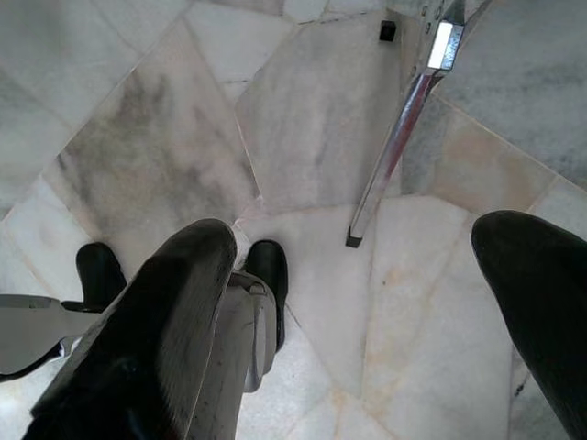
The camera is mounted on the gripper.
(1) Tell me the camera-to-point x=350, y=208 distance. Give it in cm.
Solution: 62.6 cm
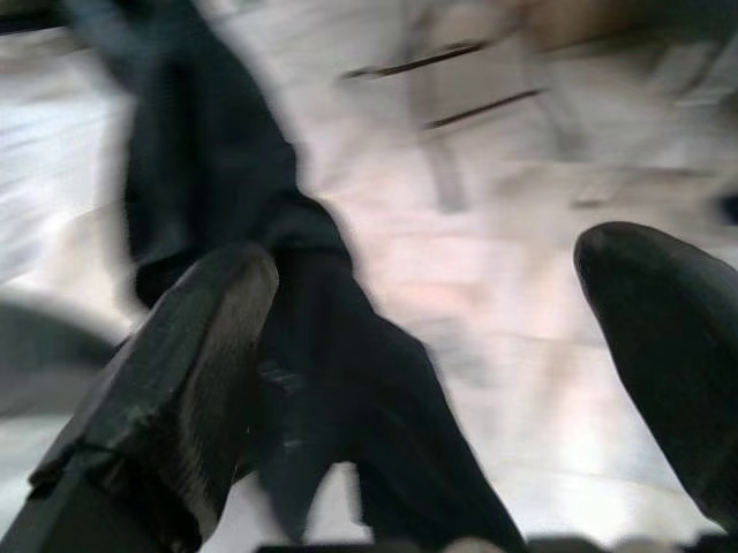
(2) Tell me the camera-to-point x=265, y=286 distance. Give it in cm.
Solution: 9.5 cm
